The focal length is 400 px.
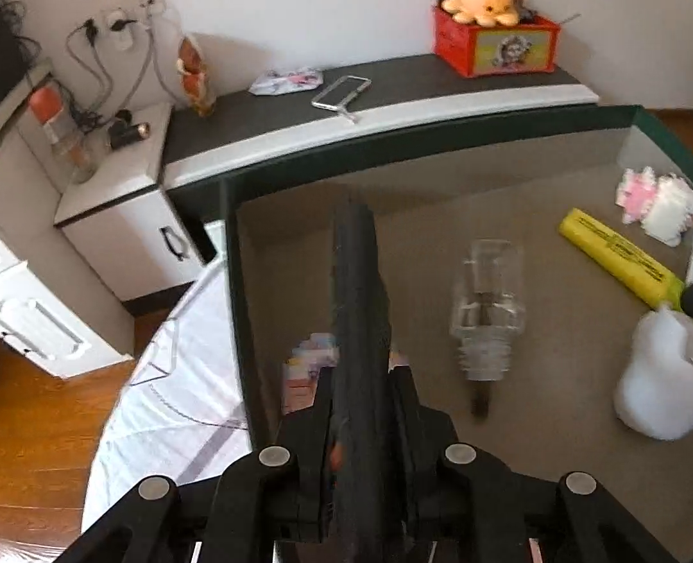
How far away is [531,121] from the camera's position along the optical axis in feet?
0.642

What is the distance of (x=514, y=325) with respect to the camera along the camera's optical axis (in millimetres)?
154

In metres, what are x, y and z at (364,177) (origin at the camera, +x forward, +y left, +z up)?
(0.197, -0.009, 0.053)

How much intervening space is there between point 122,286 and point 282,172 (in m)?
0.987

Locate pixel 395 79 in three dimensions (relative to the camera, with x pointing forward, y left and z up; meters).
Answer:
(0.943, -0.127, 0.531)

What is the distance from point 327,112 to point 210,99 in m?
0.333

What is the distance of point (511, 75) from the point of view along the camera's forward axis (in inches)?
36.81

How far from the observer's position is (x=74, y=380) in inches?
38.21

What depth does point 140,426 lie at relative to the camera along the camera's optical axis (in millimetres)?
167

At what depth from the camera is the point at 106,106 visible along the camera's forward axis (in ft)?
2.948

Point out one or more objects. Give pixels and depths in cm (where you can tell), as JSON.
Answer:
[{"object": "clear bottle", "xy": [486, 305]}, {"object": "thin black slab", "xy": [357, 343], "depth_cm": 9.3}]

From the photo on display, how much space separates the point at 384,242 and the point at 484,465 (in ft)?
0.504

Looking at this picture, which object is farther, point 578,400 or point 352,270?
point 578,400

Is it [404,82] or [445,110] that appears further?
[404,82]

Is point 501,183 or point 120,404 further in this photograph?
point 501,183

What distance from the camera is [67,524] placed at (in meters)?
0.721

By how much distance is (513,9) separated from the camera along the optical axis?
81.5 cm

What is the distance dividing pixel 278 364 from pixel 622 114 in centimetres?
26.3
